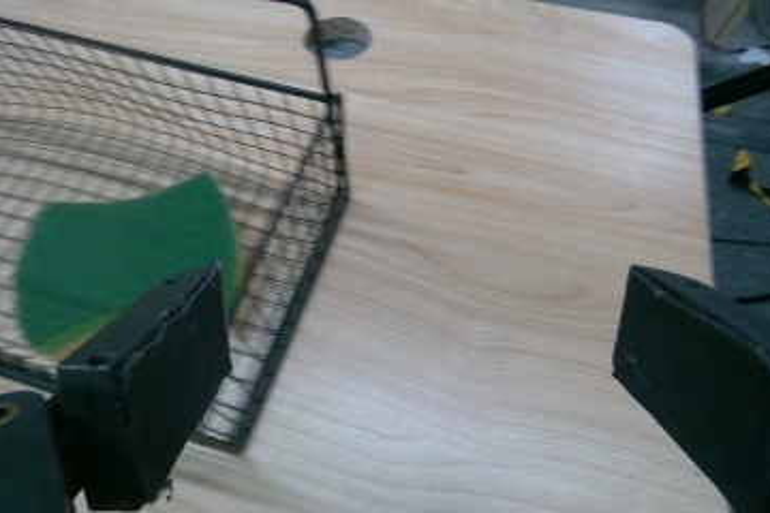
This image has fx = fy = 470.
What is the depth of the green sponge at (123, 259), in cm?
23.4
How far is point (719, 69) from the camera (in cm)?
116.7
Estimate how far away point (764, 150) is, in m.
1.058
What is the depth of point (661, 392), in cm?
7.7
